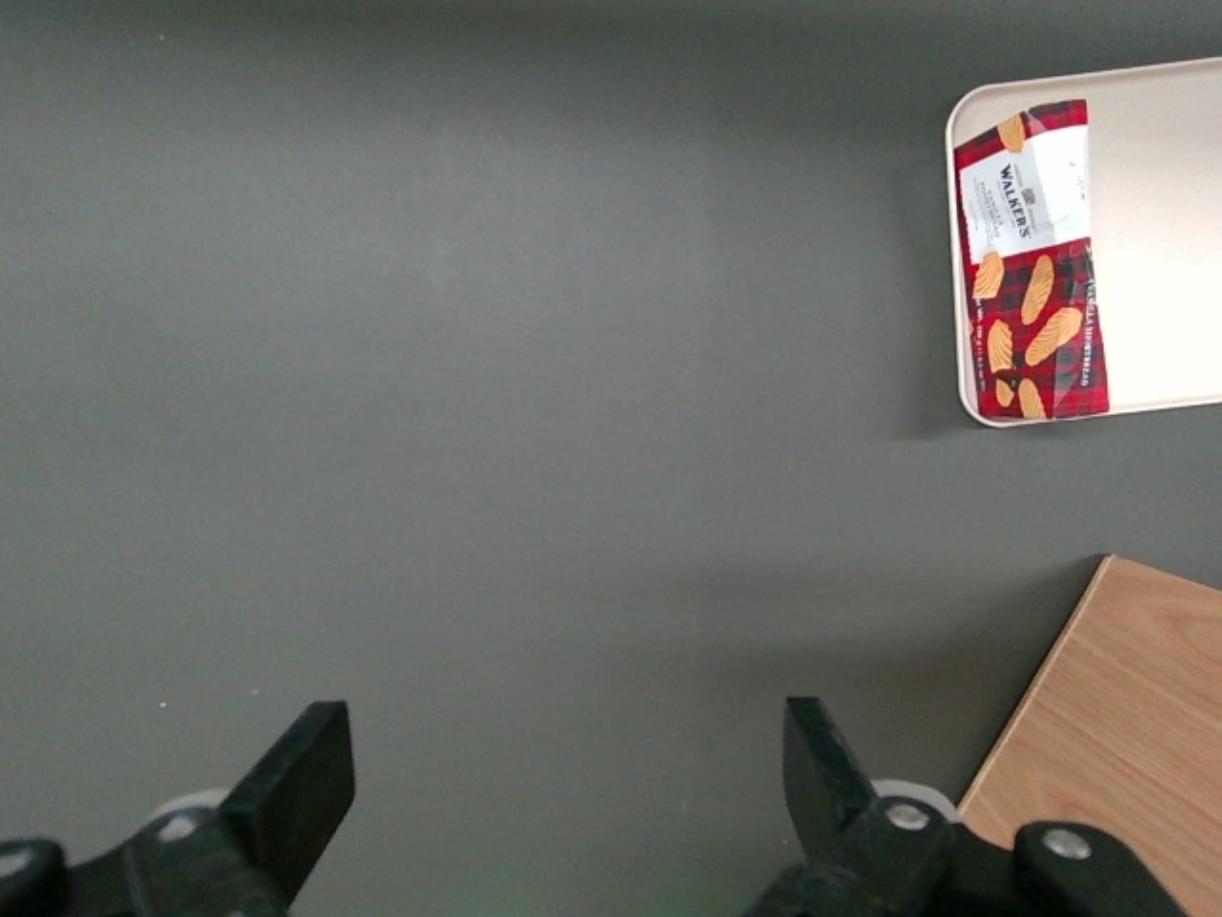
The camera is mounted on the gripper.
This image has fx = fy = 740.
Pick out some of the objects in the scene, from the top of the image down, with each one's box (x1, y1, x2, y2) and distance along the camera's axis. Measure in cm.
white tray: [945, 57, 1222, 426]; 58.0 cm
red plaid snack packet: [955, 99, 1109, 420]; 51.1 cm
brown wooden board: [960, 556, 1222, 915]; 53.4 cm

